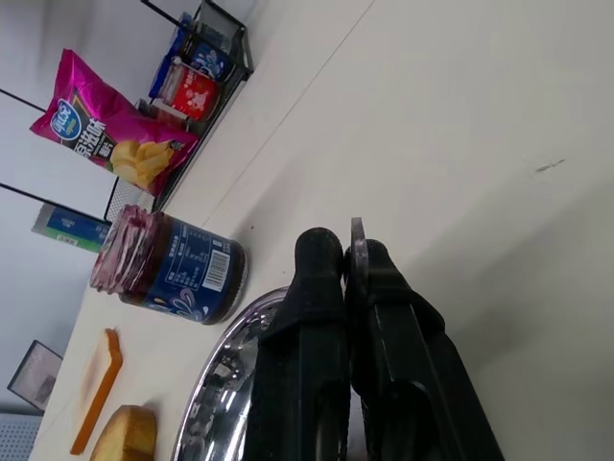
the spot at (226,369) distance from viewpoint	18.1cm
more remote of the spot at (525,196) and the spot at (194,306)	the spot at (194,306)
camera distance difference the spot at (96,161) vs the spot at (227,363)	35.3cm
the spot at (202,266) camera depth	23.2cm
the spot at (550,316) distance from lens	9.9cm
